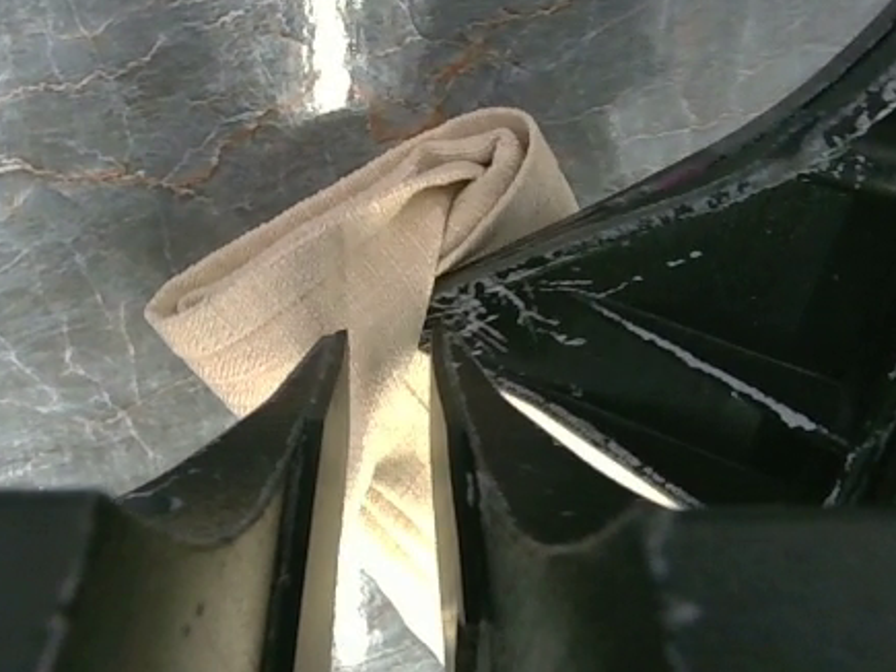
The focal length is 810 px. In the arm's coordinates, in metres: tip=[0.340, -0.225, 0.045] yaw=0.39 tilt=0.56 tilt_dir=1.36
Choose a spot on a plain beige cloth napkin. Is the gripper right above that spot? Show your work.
Plain beige cloth napkin: at (351, 262)
Spot straight below the gripper: (376, 334)
Gap right in the picture ≈ -0.003 m
Gap up in the picture ≈ 0.013 m
Picture right, in the arm's axes = (cos(yaw), sin(yaw)) = (cos(0.39), sin(0.39)) = (0.925, 0.380)
Picture up, in the arm's axes = (-sin(yaw), cos(yaw)) = (-0.380, 0.925)
Move = gap right * picture right + gap up * picture up = -0.003 * (0.925, 0.380) + 0.013 * (-0.380, 0.925) = (-0.008, 0.011) m
Goal = tip + move = (0.340, -0.225) + (-0.008, 0.011) = (0.332, -0.214) m
Distance to move = sqrt((-0.008)^2 + 0.011^2) = 0.014 m
Lined up (within 0.02 m)? 0.014 < 0.02, so yes
